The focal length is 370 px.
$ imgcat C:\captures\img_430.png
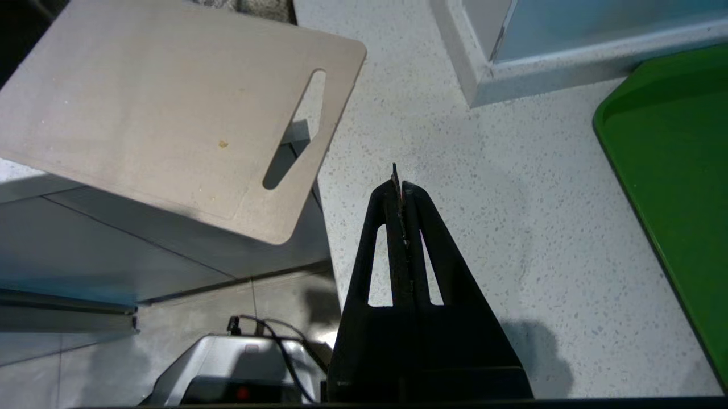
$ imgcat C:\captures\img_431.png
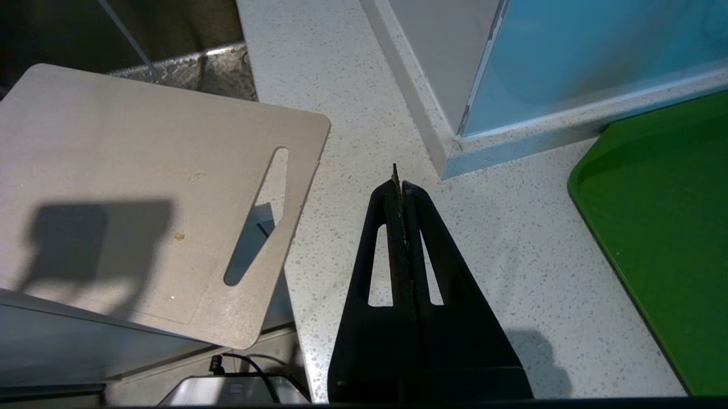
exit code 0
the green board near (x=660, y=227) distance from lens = 346 millimetres
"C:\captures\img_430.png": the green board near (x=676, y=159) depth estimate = 359 millimetres
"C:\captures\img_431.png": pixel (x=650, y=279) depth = 324 millimetres
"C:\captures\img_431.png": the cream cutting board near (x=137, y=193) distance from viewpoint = 363 millimetres
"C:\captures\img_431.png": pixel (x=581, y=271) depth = 333 millimetres
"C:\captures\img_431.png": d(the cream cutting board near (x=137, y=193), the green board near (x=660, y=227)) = 515 millimetres
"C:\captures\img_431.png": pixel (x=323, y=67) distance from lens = 437 millimetres
